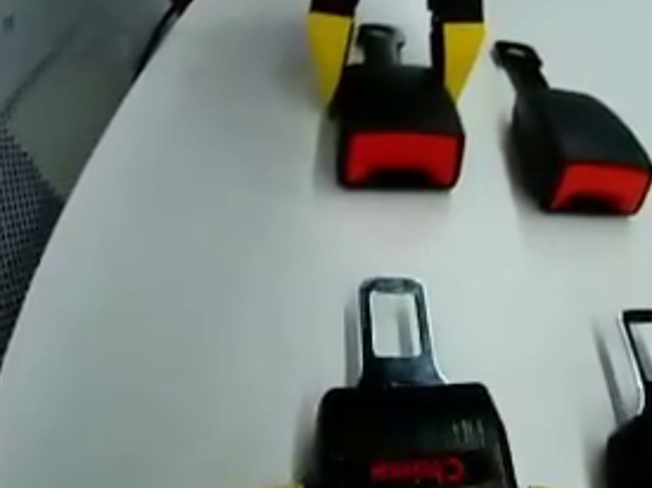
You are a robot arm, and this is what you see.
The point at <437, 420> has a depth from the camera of 0.116 m.
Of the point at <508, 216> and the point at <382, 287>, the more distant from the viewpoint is the point at <508, 216>.
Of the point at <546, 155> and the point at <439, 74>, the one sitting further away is the point at <439, 74>.
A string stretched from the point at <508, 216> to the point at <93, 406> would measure 0.177 m.
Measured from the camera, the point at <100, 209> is 0.207 m away.
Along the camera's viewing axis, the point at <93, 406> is 0.150 m out.
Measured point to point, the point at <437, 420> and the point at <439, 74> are 0.175 m apart.
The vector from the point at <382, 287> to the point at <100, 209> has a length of 0.128 m.
